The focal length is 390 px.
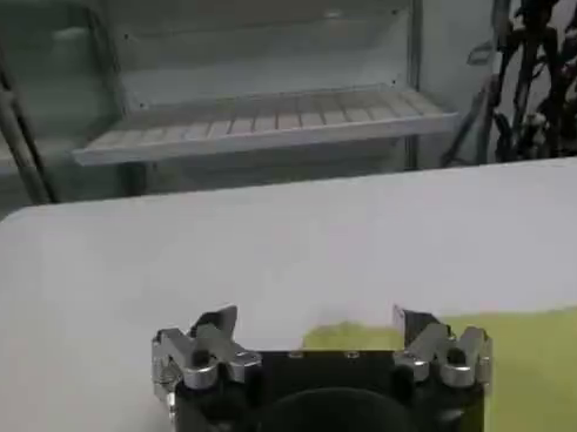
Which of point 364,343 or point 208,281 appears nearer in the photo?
point 364,343

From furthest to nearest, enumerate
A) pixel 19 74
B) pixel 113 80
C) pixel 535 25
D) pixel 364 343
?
pixel 113 80 > pixel 535 25 > pixel 19 74 > pixel 364 343

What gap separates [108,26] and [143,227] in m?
0.956

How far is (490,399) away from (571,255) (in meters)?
0.175

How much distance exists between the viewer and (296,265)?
33.1 centimetres

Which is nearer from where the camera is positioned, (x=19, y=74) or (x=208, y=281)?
(x=208, y=281)

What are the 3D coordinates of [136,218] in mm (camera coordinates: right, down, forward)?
(-170, 3, 436)

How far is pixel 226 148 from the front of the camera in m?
0.904

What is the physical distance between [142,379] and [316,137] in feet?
2.418

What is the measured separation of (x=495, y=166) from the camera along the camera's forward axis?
478 mm

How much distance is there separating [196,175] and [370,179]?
905 millimetres

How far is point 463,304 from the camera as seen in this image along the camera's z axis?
272 mm

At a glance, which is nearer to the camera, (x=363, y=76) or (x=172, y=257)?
(x=172, y=257)

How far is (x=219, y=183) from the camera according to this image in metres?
1.293

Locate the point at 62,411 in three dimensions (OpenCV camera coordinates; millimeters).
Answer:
(-131, 114, 223)

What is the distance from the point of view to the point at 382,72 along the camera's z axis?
119.9 cm

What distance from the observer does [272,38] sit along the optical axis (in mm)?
1143

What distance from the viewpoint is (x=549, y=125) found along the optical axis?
3.085 feet

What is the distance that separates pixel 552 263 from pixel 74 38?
1152 millimetres

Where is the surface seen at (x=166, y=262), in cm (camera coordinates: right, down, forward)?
(-11.1, 4.2, 35.4)

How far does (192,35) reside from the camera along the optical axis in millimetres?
1132

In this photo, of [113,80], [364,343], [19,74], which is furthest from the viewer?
[113,80]

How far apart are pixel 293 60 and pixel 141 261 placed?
3.190 ft
